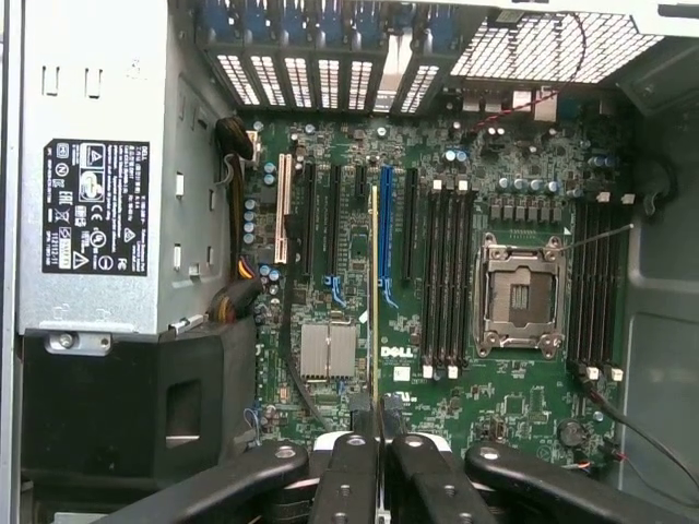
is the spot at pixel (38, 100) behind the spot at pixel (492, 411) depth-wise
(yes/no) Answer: no
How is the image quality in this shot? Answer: Well lit and fairly sharp
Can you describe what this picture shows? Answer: A robot gripper is positioned over the inside of an open Dell desktop computer, with a green circuit board, expansion slots, memory slots and a power supply in view.
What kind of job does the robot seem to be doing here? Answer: Assembling or servicing a computer
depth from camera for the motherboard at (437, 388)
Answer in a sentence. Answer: It's about 360 mm away.
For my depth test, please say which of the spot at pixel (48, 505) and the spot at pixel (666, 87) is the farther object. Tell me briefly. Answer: Probably the spot at pixel (666, 87).
